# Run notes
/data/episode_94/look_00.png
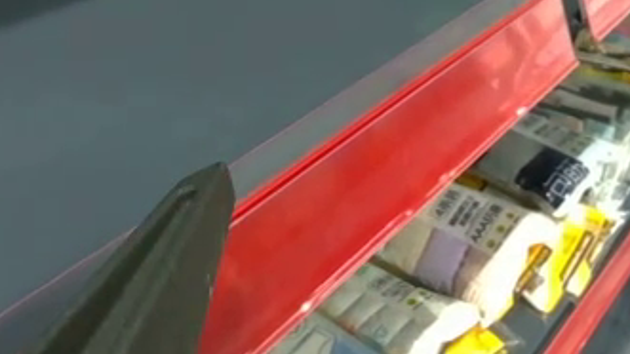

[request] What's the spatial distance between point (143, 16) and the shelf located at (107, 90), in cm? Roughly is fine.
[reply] The distance of point (143, 16) from the shelf located at (107, 90) is about 6cm.
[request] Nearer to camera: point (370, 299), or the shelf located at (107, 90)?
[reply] Comparing point (370, 299) with the shelf located at (107, 90), the nearer to the camera is the shelf located at (107, 90).
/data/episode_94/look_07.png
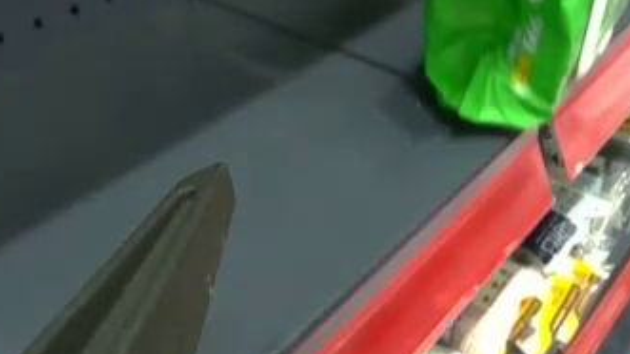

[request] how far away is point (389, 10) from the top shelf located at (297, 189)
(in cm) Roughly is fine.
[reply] Measured in 3D, the distance from the top shelf located at (297, 189) to point (389, 10) is 20cm.
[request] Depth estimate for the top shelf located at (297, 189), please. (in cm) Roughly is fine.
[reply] The estimated depth of the top shelf located at (297, 189) from the camera is 31cm.
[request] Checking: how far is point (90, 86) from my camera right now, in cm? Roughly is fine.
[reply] Measured from the camera, point (90, 86) is 43cm away.
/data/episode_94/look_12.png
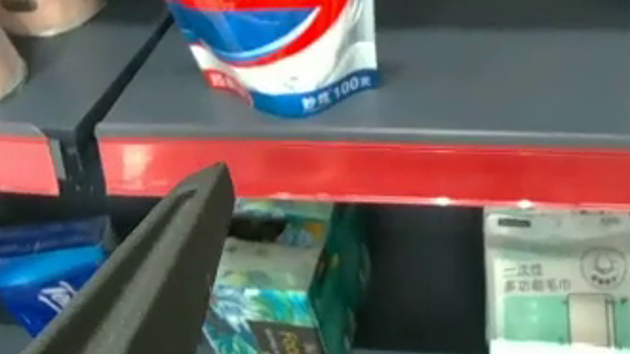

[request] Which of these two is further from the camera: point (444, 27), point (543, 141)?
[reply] Of the two, point (444, 27) and point (543, 141), the farther is point (444, 27).
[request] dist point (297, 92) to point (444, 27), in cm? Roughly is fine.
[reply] Taking depth into account, point (297, 92) and point (444, 27) are 15cm apart.
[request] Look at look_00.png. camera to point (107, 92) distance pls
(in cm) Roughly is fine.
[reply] The estimated depth of point (107, 92) from the camera is 24cm.
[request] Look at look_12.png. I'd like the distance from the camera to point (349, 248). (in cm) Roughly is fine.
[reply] The distance from the camera to point (349, 248) is 75cm.
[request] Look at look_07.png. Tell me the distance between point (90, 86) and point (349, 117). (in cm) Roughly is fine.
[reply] Point (90, 86) and point (349, 117) are 18cm apart.
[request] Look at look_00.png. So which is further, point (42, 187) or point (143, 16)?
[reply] Comparing point (42, 187) with point (143, 16), the object at greater depth is point (143, 16).
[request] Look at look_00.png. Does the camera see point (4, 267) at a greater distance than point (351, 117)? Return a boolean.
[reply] False
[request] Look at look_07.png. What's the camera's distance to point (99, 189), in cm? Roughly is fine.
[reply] The distance from the camera to point (99, 189) is 34cm.
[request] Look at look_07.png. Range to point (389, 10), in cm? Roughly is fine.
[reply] Judging by eye, point (389, 10) is 45cm from the camera.
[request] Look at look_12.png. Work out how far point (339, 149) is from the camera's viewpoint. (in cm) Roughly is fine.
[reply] Seen from the camera, point (339, 149) lies at a depth of 42cm.
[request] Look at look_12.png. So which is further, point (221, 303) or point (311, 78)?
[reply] Between point (311, 78) and point (221, 303), the one that lies farther from the camera is point (221, 303).
